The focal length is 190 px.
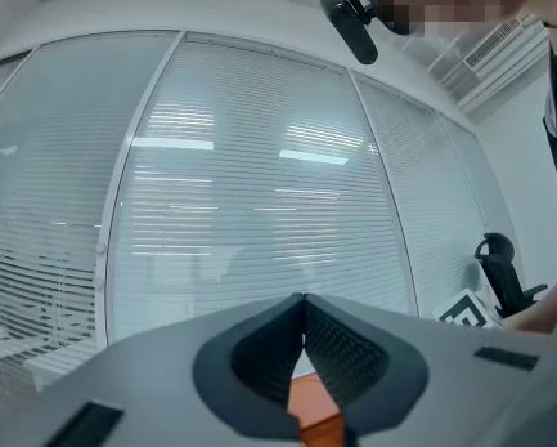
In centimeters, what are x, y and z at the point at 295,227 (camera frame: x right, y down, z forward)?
(5.7, 1.4, 66.3)

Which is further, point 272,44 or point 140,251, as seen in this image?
point 272,44

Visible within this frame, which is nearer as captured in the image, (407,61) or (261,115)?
(261,115)

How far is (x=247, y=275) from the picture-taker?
0.587 meters

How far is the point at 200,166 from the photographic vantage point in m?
0.620

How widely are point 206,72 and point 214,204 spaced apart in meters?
0.654

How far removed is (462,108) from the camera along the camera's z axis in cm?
158.6

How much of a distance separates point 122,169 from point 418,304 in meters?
1.245

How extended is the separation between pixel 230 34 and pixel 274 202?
1032 millimetres

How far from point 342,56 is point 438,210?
1267mm

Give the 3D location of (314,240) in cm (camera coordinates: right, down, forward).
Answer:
(12.4, 6.0, 66.9)

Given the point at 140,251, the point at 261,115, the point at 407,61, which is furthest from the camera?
the point at 407,61

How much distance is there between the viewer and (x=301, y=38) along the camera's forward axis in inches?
38.67

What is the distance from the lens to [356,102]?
946 mm

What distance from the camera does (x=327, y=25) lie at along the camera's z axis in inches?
46.31

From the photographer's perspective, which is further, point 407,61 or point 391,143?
point 407,61

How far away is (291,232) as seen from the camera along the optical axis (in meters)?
0.654

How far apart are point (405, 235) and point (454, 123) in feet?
6.015

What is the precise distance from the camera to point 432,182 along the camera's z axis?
37.59 inches

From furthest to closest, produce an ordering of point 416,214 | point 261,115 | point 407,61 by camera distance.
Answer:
point 407,61 > point 416,214 > point 261,115

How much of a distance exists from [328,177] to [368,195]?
20.4 centimetres

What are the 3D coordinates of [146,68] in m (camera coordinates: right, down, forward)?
(-0.619, -0.658, 0.623)

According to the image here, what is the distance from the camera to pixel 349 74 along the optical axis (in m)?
1.004
